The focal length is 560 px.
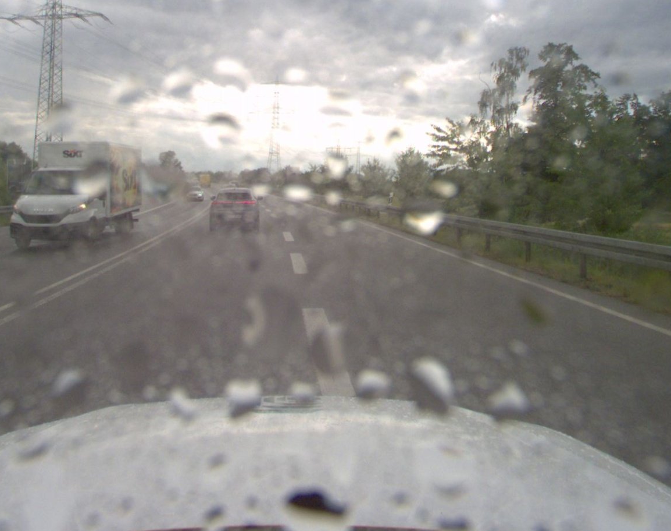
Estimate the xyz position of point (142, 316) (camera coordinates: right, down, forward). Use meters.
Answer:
(-2.33, 0.60, 6.69)

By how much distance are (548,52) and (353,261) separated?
176 feet

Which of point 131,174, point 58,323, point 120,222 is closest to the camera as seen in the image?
point 58,323

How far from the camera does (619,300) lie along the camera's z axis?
7768mm

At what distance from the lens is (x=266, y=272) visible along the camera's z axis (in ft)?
33.4

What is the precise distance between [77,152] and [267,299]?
1188 cm

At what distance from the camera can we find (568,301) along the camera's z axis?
307 inches

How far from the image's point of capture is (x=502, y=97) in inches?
2186

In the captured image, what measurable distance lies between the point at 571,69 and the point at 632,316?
5525 cm

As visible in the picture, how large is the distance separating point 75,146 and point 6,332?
40.1ft

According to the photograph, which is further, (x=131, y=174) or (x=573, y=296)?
(x=131, y=174)

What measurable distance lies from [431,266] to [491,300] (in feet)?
10.3

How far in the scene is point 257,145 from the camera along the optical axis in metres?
69.1

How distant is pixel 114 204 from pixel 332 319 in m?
12.3

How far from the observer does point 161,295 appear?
7.89m

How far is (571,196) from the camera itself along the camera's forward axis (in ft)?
66.4

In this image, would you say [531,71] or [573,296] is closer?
[573,296]

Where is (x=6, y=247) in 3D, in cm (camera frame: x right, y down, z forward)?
(-888, -44, 1435)

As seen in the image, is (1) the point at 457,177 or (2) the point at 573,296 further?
(1) the point at 457,177

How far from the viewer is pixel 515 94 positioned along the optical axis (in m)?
55.0

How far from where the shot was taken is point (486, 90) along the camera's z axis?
184ft

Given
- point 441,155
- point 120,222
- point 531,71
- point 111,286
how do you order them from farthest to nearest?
point 531,71, point 441,155, point 120,222, point 111,286

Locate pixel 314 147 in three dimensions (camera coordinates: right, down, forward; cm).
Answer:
(-279, -1454, 6890)
